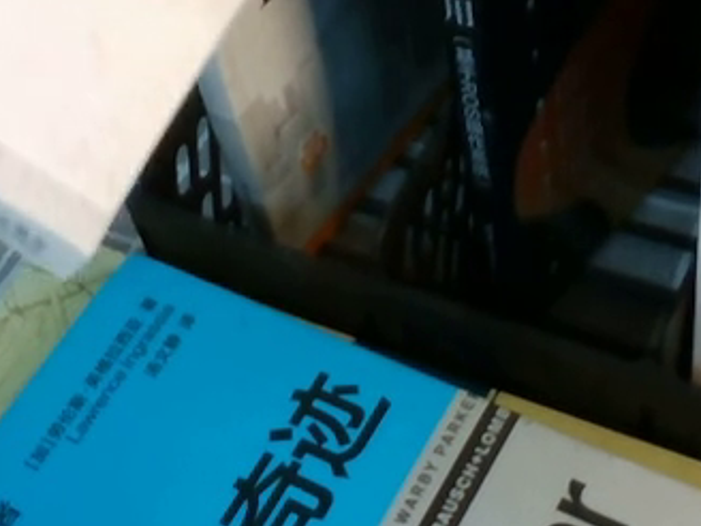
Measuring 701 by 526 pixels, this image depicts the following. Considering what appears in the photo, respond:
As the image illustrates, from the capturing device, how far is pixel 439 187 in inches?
15.50

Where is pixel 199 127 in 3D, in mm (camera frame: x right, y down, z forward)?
(-49, -44, 420)

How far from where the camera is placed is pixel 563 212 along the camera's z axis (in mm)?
434

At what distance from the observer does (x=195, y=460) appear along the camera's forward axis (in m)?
0.337

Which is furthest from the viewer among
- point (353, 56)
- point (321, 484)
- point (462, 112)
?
point (353, 56)

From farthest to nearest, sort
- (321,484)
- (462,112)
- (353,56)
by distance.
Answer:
(353,56) > (462,112) > (321,484)

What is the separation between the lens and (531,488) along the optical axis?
1.048ft

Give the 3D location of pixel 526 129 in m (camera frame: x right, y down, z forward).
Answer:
(0.052, -0.040, 0.393)

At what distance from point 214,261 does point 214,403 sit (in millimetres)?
62

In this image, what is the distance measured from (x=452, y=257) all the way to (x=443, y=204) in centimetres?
2.2

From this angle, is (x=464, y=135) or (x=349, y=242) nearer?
(x=464, y=135)

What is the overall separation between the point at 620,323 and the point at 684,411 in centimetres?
11.7

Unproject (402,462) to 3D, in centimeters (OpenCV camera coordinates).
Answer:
(1.3, 5.1, 32.9)

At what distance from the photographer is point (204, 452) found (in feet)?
1.110

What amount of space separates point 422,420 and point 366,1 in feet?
0.583

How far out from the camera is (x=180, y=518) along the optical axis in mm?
328

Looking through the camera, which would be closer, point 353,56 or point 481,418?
point 481,418

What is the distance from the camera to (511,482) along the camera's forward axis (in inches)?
12.65

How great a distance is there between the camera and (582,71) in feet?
1.327

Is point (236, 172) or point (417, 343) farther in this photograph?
point (236, 172)

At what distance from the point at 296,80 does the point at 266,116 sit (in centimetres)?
1.7

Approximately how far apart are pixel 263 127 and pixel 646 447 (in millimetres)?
170

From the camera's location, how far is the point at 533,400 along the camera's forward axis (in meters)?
0.361
